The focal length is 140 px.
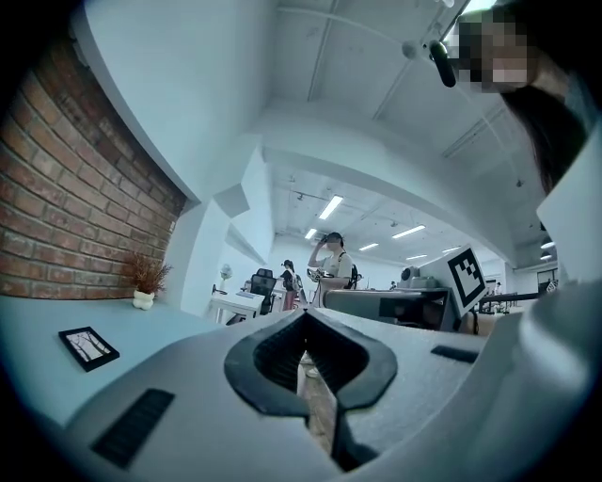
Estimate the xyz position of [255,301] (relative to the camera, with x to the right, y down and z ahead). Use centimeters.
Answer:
(-49.8, 65.2, 140.5)

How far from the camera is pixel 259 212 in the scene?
245.9 centimetres

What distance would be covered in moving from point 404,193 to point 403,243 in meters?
3.897

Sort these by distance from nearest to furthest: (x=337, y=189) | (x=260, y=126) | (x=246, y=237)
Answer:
(x=260, y=126) < (x=246, y=237) < (x=337, y=189)

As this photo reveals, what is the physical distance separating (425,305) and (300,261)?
4599mm

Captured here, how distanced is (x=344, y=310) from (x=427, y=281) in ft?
0.328

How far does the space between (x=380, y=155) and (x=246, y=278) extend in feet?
11.460

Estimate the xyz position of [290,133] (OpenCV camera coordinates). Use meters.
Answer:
(-0.121, -1.083, 1.233)

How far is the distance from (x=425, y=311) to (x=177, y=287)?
106.6cm

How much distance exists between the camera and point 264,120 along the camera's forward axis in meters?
1.236

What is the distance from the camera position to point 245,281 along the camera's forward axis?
3.198 metres

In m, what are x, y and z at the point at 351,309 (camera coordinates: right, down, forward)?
(0.050, 0.071, 0.134)

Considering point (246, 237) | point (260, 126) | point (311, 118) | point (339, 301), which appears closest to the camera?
point (339, 301)

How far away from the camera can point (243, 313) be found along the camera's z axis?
1123mm

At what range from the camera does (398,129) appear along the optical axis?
1580 millimetres

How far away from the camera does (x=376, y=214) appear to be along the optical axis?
3.349m

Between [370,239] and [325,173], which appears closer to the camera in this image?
[325,173]

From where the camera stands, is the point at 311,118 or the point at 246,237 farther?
the point at 246,237

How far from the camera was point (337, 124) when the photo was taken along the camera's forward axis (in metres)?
1.367

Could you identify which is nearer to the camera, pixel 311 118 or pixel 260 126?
pixel 260 126

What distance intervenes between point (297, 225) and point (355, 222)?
1872 mm

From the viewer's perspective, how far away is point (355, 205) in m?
3.281

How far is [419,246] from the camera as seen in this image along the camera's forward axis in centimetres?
428.4
